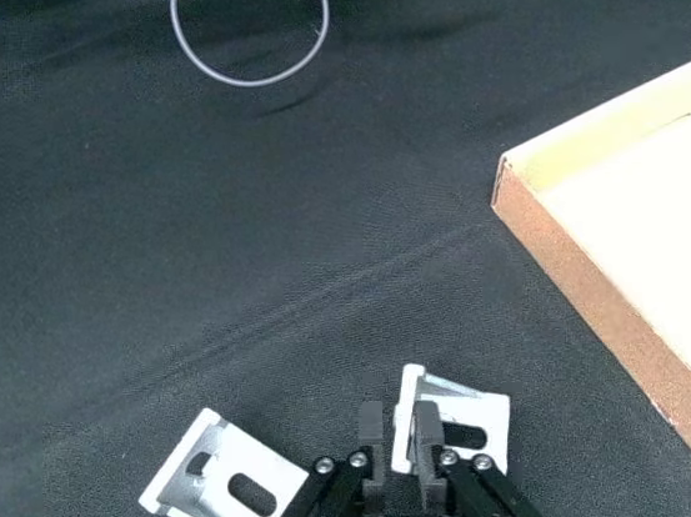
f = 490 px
Input: Next, the distance between the angle iron at pixel column 469, row 415 and the surface at column 590, row 457.
Output: about 2.2 in
Input: What's the depth of the angle iron at pixel column 469, row 415 in this frame?
Output: about 7.0 in
Input: Estimate the distance from the camera to the surface at column 634, row 339.
Output: about 7.4 in
Input: Between the surface at column 581, row 48 and the surface at column 590, row 457, which is further from where the shot was taken?
Output: the surface at column 581, row 48
